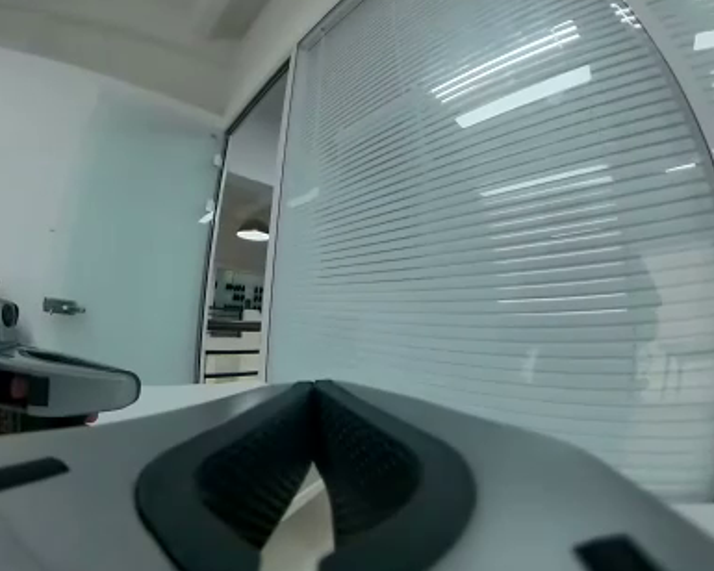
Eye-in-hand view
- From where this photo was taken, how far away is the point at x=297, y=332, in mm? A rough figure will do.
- 822 millimetres, roughly.
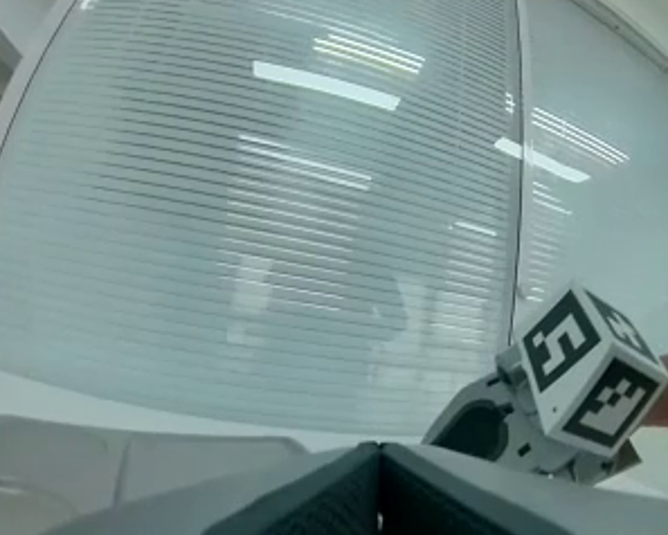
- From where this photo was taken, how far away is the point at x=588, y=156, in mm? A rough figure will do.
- 762 millimetres, roughly.
